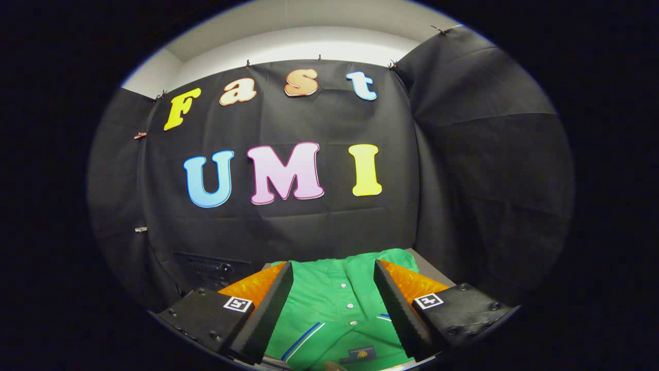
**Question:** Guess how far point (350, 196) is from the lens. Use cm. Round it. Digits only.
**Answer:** 85

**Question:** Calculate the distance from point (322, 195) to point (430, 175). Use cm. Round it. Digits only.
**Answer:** 60

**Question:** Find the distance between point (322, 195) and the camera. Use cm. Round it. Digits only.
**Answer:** 82

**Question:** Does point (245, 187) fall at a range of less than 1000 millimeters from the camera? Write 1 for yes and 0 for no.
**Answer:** 1

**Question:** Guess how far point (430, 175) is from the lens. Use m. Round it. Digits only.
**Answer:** 0.82

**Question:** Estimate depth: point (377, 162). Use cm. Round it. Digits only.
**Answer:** 87

